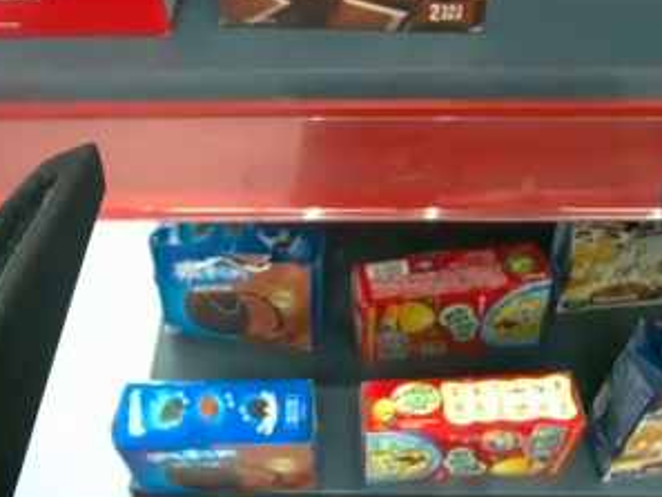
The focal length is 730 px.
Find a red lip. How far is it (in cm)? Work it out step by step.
Position in the image: (417, 161)
Endpoints: (424, 103), (424, 217)
Size in the image = 217 - 103 = 114 px
Real size: about 3.9 cm
Depth = focal length * real size / size in the image = 730 * 3.9 / 114 = 25.0 cm
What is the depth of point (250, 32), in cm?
24.4
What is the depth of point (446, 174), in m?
0.235
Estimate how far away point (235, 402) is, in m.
0.506
